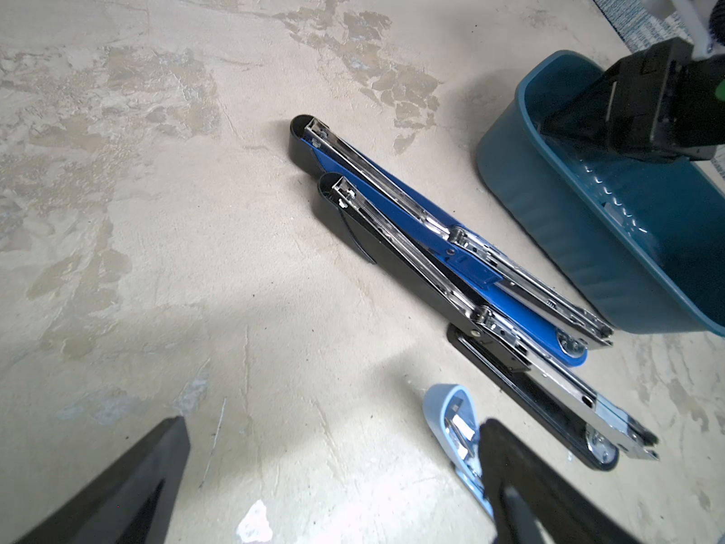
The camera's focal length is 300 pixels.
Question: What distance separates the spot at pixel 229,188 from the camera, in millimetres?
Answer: 204

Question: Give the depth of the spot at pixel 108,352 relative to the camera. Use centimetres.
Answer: 15.1

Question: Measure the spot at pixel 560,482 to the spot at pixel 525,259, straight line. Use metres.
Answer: 0.247

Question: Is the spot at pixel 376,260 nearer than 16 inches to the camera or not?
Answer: Yes

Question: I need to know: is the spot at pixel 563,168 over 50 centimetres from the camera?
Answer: No

